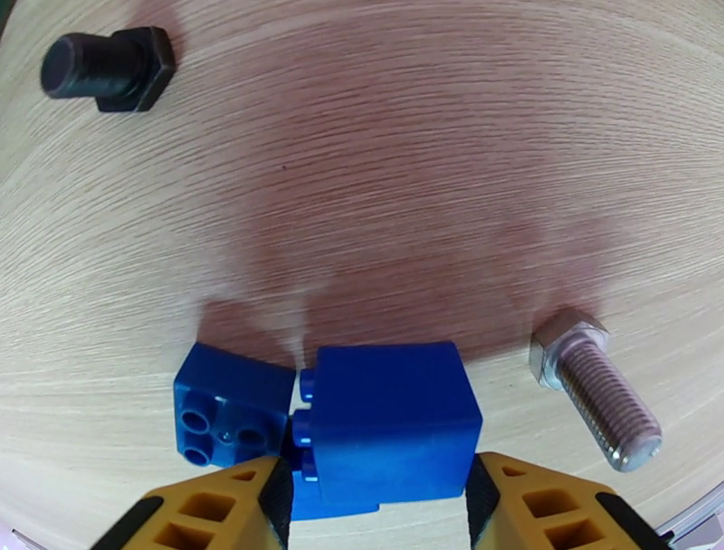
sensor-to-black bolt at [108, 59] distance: 4.8 cm.
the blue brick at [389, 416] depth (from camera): 8.2 cm.
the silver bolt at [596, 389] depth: 8.2 cm.
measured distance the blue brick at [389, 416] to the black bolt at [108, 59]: 9.8 cm.
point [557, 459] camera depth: 13.5 cm.
